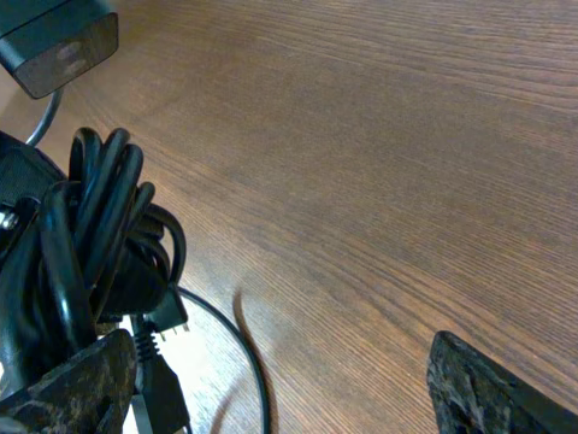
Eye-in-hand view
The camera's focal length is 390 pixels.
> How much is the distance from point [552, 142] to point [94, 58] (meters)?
0.248 m
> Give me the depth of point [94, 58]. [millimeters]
161 mm
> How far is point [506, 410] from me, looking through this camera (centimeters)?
6.4 cm
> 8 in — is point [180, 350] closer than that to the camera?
no
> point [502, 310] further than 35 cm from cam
no
